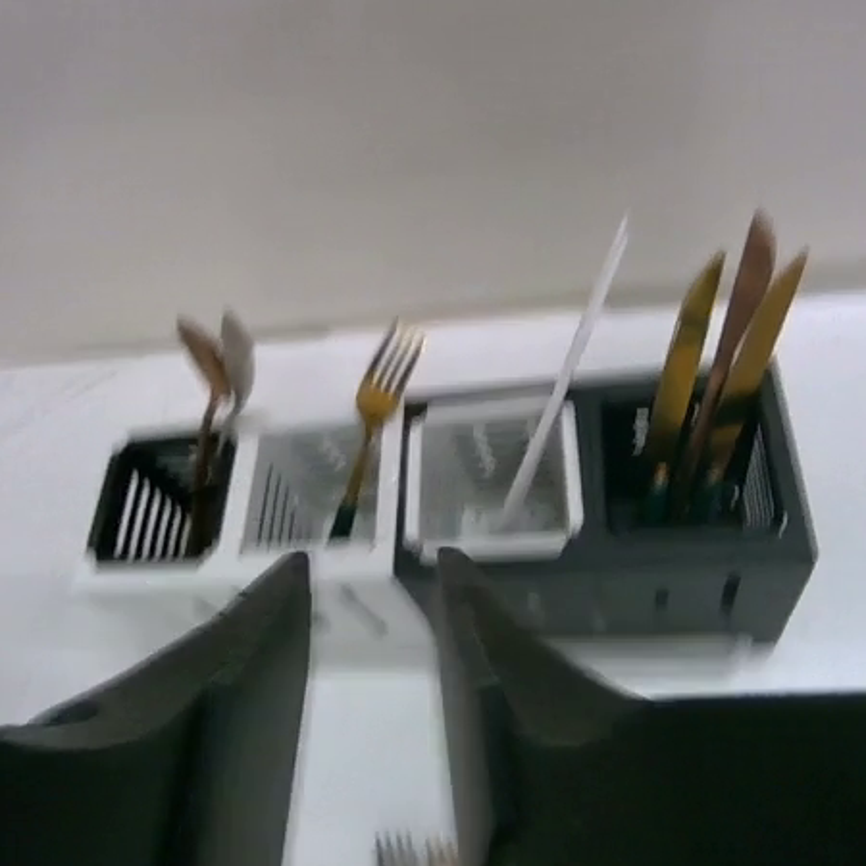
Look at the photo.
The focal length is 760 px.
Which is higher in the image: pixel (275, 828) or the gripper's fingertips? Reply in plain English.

In the image, the gripper's fingertips appear higher than pixel (275, 828).

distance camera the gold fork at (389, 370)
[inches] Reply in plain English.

I'd say 15.7 in.

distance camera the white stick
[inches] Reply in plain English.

I'd say 14.2 in.

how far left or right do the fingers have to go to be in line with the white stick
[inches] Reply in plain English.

Around 3.8 in right.

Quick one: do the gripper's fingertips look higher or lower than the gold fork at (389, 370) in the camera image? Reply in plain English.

In the camera image, the gripper's fingertips appear lower than the gold fork at (389, 370).

